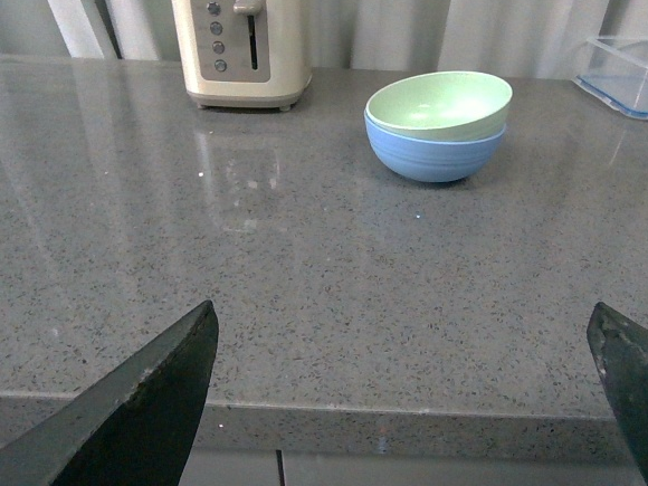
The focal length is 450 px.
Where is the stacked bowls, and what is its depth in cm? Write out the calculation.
Pixel: (438, 130)
Edges: (365, 127), (505, 127)
Size in the image = 505 - 365 = 140 px
True size ~ 12.6 cm
Depth = focal length * true size / size in the image = 450 * 12.6 / 140 = 40.5 cm
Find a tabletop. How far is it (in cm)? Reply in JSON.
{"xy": [336, 274], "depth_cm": 30.9}
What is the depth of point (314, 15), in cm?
73.8
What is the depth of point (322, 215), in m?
0.375
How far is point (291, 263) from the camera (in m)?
0.319
